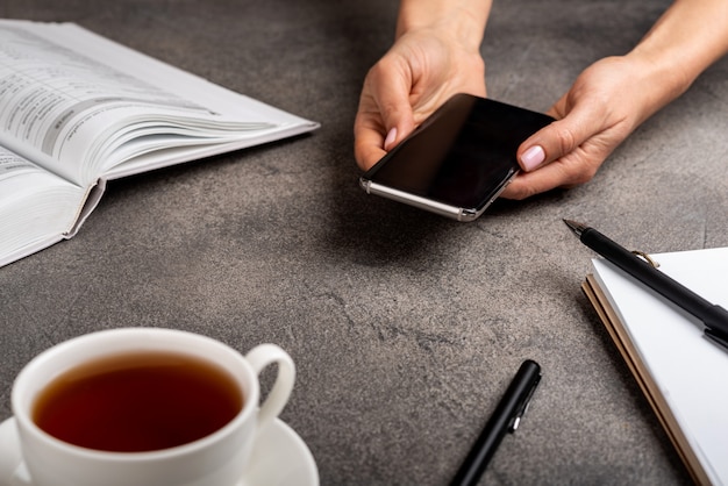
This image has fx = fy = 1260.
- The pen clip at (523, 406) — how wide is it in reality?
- 0.5 cm
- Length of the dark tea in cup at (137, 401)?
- 8.6 cm
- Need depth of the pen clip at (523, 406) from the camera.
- 60.0 cm
